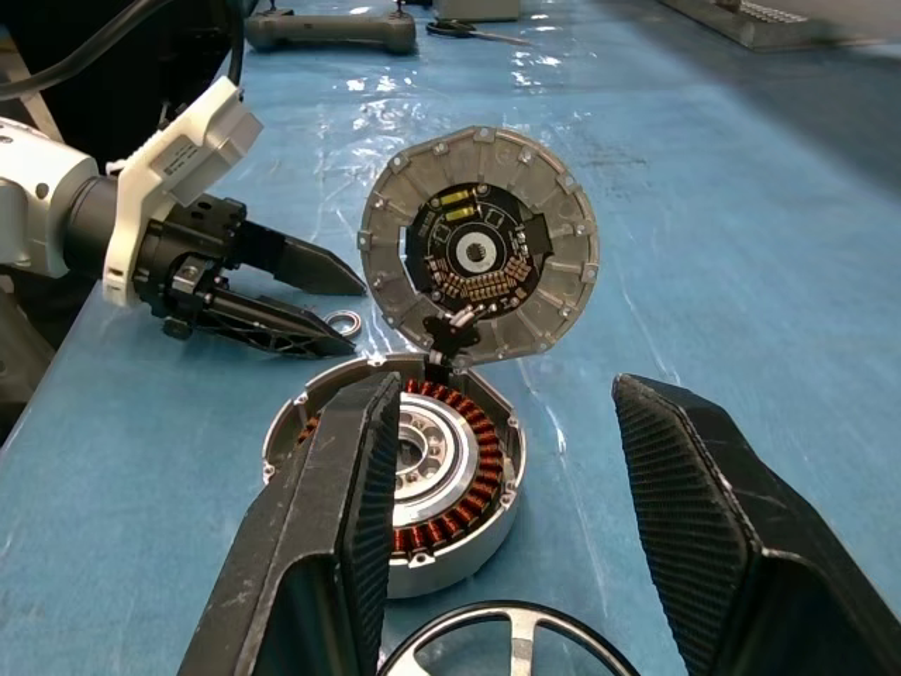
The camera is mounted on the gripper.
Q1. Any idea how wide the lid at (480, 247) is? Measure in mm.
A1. About 91 mm.

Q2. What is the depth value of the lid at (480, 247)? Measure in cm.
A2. About 21.5 cm.

